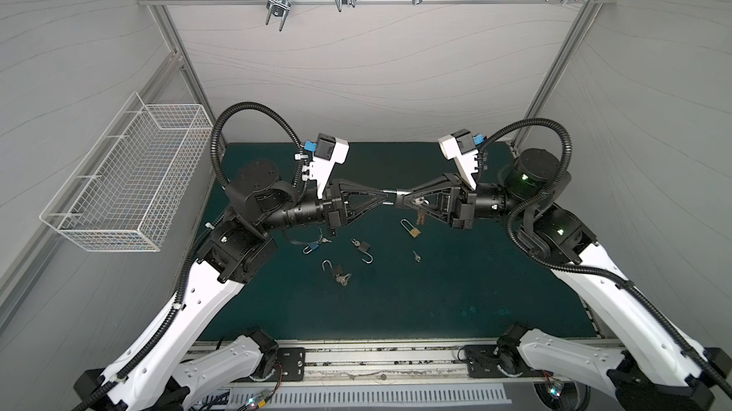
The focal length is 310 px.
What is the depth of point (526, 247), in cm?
45.4
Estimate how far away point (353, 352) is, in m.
0.777
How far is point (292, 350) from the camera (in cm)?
76.7
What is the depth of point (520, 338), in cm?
65.4
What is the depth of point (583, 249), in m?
0.440
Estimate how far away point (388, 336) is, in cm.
79.5
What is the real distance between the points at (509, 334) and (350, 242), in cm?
47.2
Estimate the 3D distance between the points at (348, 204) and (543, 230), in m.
0.289
